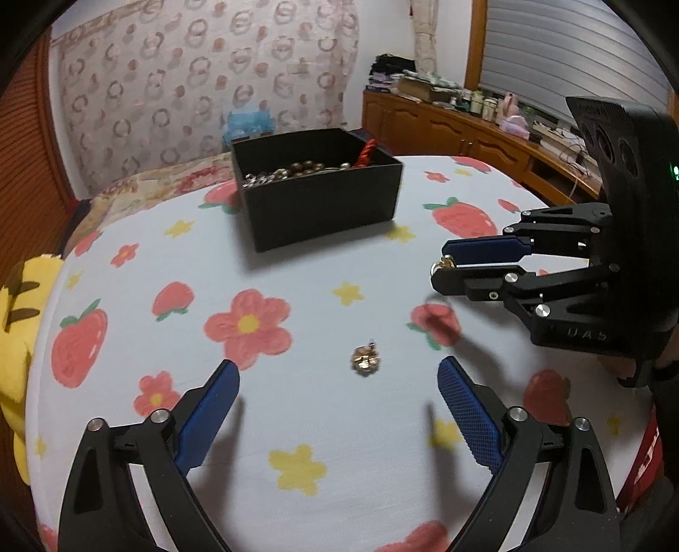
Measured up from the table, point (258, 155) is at 3.8 cm.
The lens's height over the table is 13.2 cm.
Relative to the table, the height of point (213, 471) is 0.0 cm.
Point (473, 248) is 3.7 cm above the table.
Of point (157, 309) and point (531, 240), point (531, 240) is higher.
